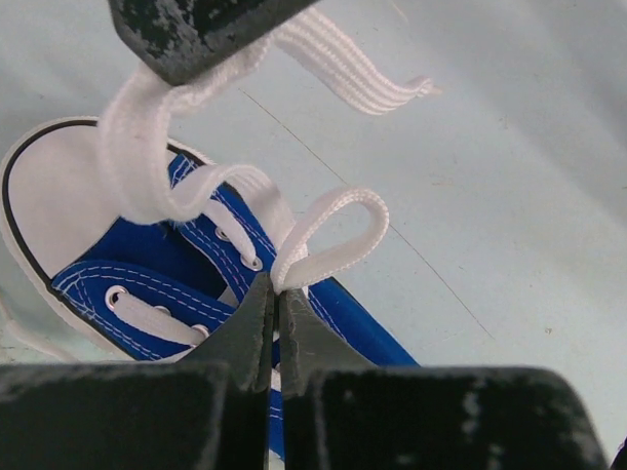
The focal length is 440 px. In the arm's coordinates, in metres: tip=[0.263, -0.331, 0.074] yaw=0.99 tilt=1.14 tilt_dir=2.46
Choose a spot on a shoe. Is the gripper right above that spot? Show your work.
Shoe: at (153, 247)
Spot straight below the gripper: (278, 285)
Offset right in the image ≈ -0.043 m
Offset up in the image ≈ 0.016 m
Image right, in the arm's axes = (cos(yaw), sin(yaw)) = (cos(0.99), sin(0.99)) = (0.549, 0.836)
Image up, in the arm's axes = (-sin(yaw), cos(yaw)) = (-0.836, 0.549)
Move = offset right * image right + offset up * image up = -0.043 * (0.549, 0.836) + 0.016 * (-0.836, 0.549) = (-0.037, -0.027) m
Target = tip + move = (0.263, -0.331) + (-0.037, -0.027) = (0.226, -0.358) m
Distance to move = sqrt((-0.037)^2 + (-0.027)^2) = 0.046 m
Lined up (within 0.02 m)? 0.046 >= 0.02, so no
